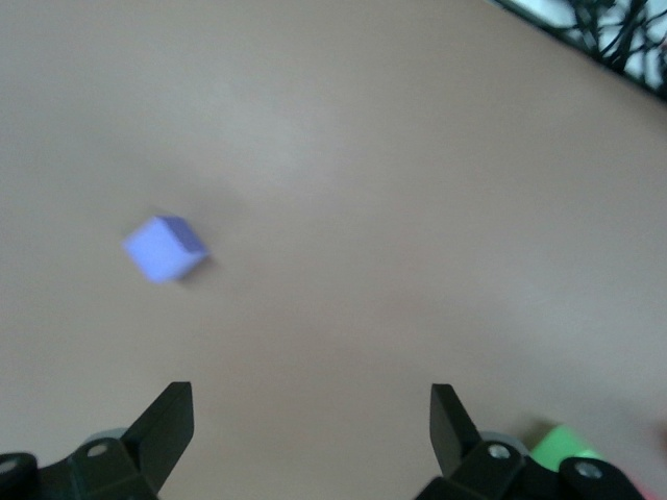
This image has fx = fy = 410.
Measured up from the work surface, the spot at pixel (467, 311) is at 0 centimeters.
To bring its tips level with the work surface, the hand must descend 37 centimeters.
